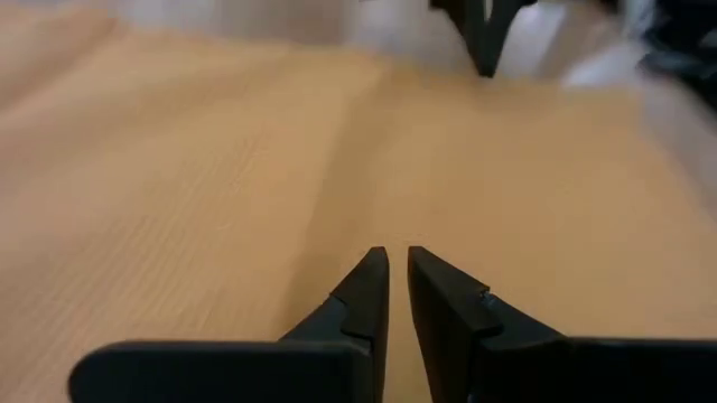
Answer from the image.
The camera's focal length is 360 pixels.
Camera-wise, point (682, 131) or the cloth at pixel (224, 168), which is closer?

the cloth at pixel (224, 168)

Estimate depth: point (24, 317).

11.0 cm

How far does point (643, 170) lie from the point of view of this shot?

20.6 cm

How far away does point (545, 219) sit from the point where this was shot?

16.7 cm

Say which is more distant from the camera: point (416, 85) or point (639, 186).

point (416, 85)

